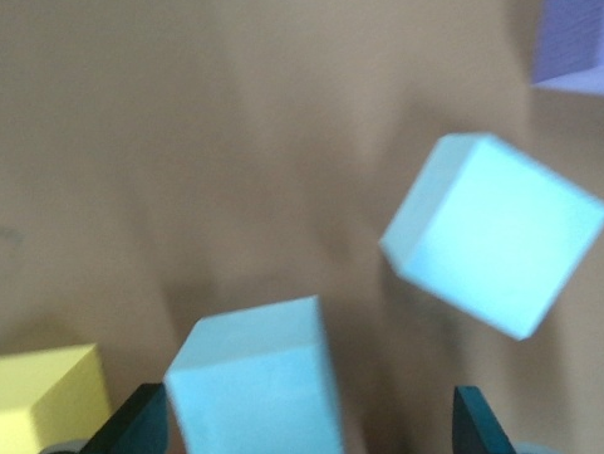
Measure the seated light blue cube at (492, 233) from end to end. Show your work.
True size ≈ 7.9 cm
Opposite edges: (413, 185), (567, 278)
Size in pixels = √((567 − 413)² + (278 − 185)²) = 180 px
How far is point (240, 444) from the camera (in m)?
0.186
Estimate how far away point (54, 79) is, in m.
0.222
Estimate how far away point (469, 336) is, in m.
0.257
